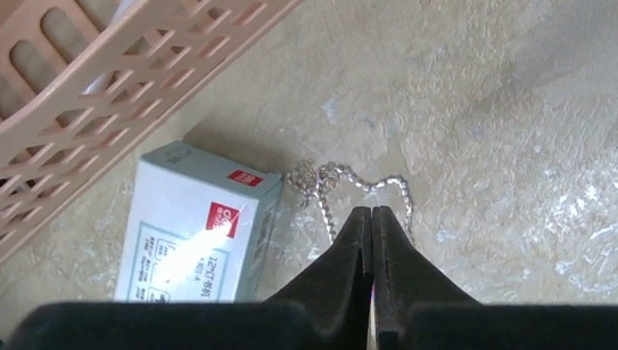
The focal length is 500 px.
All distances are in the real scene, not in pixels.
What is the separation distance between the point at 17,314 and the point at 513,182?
0.273 m

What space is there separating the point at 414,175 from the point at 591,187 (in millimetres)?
76

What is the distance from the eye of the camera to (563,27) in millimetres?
187

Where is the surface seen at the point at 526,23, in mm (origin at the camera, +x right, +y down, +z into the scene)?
(89, -62, 190)

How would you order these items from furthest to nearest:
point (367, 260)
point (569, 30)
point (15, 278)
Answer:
point (15, 278) → point (569, 30) → point (367, 260)

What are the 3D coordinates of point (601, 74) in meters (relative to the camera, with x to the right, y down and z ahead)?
(0.119, -0.041, 0.186)

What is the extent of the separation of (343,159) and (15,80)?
16.5 cm

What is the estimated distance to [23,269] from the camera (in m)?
0.287

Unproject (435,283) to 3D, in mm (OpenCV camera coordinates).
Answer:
(22, 19, 85)

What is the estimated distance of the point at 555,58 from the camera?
19.0 centimetres

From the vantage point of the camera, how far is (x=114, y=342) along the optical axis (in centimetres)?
3.5

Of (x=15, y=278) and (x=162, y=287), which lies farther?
(x=15, y=278)

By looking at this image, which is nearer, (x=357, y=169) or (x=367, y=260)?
(x=367, y=260)

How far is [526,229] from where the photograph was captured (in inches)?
8.19

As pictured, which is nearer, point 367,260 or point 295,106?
point 367,260

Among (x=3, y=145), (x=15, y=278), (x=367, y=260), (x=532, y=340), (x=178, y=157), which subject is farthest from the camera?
(x=15, y=278)

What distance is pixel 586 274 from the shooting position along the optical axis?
205 millimetres

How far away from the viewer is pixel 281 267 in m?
0.245

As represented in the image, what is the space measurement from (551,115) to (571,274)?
0.072 meters

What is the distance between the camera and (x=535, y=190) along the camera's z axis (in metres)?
0.203

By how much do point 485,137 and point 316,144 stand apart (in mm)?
75

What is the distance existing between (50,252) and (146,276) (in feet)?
0.281

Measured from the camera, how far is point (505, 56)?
0.195 metres
